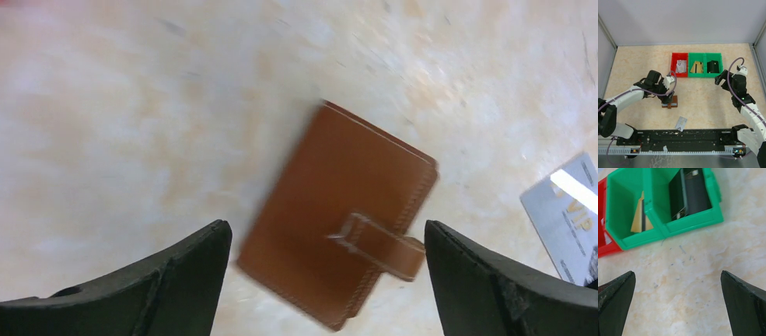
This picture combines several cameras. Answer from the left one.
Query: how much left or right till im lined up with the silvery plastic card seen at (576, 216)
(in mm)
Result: Roughly 166 mm to the right.
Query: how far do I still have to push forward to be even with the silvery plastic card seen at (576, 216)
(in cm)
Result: Looks like 4.6 cm.
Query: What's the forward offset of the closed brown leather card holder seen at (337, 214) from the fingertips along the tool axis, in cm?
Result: Estimated 1.6 cm.
